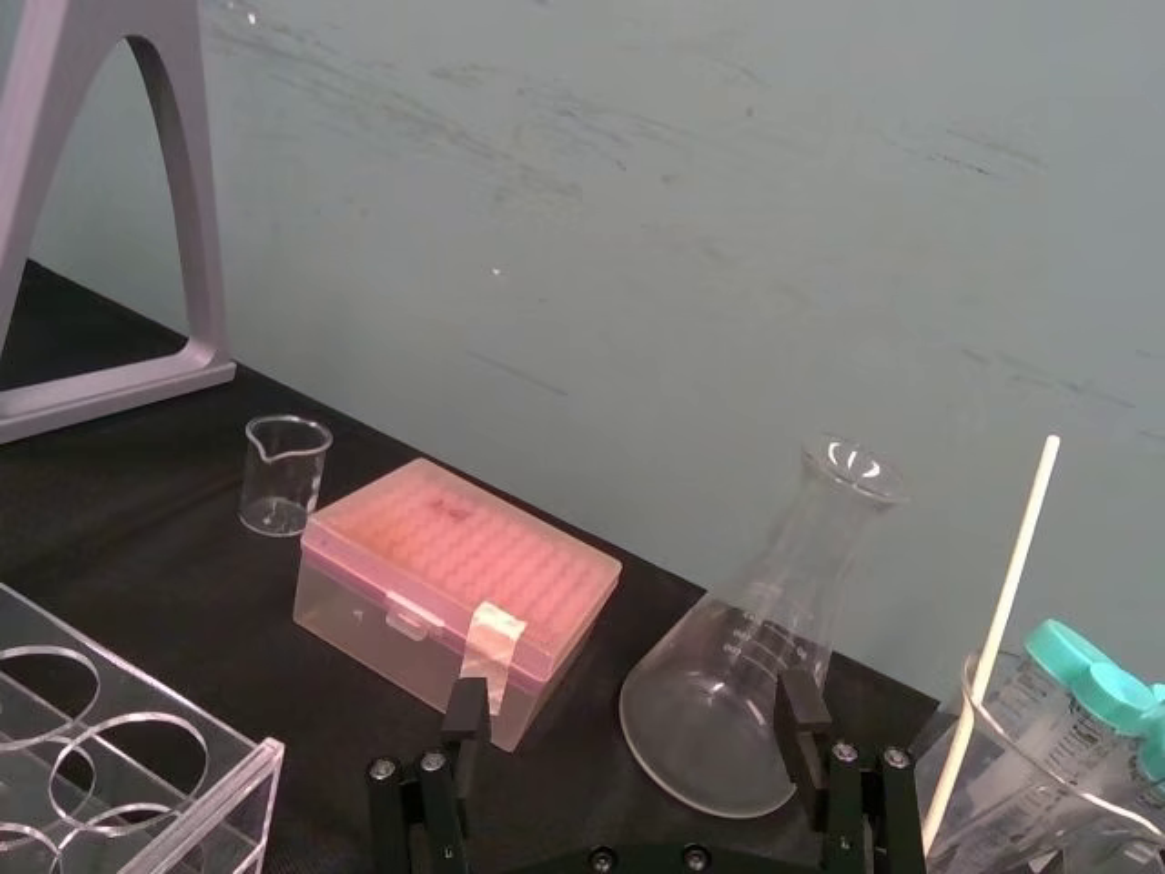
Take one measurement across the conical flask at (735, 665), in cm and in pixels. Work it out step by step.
Actual span: about 15.7 cm
Edges: (684, 800), (823, 435)
Span in the image = sqrt((823 - 684)^2 + (800 - 435)^2) = 391 px
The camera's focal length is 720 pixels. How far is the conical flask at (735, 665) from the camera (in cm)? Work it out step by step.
Distance = focal length * actual span / span in the image = 720 * 15.7 / 391 = 28.9 cm
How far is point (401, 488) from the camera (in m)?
0.324
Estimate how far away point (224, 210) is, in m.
0.774
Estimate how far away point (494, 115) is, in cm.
64.6
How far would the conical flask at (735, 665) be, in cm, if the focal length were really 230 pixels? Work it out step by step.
Distance = focal length * actual span / span in the image = 230 * 15.7 / 391 = 9.2 cm
